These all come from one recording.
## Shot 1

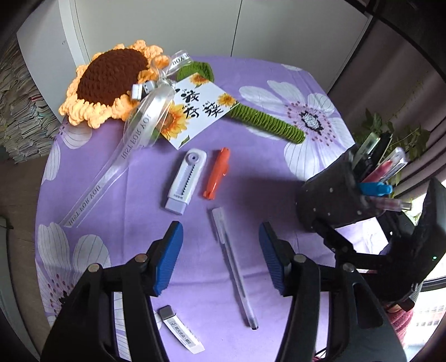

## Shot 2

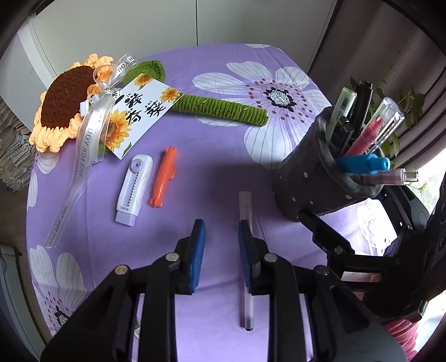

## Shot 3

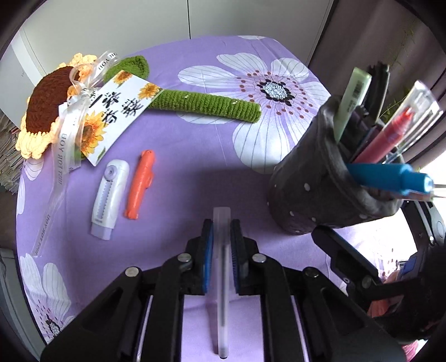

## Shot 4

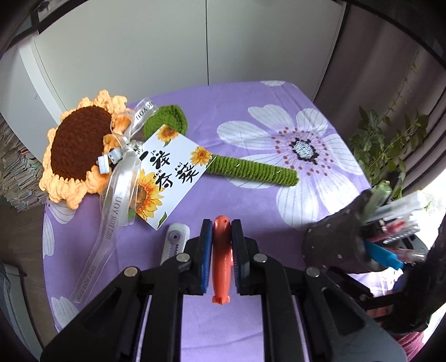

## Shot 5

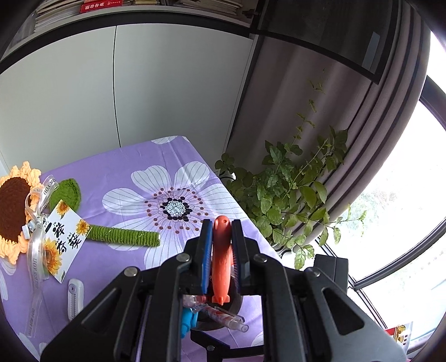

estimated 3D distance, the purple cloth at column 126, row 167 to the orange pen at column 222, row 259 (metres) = 0.302
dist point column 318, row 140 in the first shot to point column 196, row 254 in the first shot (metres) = 0.251
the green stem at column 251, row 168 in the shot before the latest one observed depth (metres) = 0.201
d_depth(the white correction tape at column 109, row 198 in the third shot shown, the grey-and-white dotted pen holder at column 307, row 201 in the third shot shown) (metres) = 0.044
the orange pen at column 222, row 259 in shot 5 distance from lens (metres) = 0.113
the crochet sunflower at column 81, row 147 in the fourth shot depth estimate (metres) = 0.164
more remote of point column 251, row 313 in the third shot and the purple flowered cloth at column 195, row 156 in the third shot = purple flowered cloth at column 195, row 156 in the third shot
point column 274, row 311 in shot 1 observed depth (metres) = 0.145
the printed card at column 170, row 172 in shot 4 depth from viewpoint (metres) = 0.188
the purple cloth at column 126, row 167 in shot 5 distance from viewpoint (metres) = 0.318
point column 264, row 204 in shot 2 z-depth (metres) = 0.172
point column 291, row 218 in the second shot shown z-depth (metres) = 0.163
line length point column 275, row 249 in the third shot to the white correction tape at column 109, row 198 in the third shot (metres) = 0.153
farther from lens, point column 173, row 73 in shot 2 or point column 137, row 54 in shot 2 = point column 137, row 54 in shot 2
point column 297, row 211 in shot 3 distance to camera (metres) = 0.100
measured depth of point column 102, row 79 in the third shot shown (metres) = 0.160
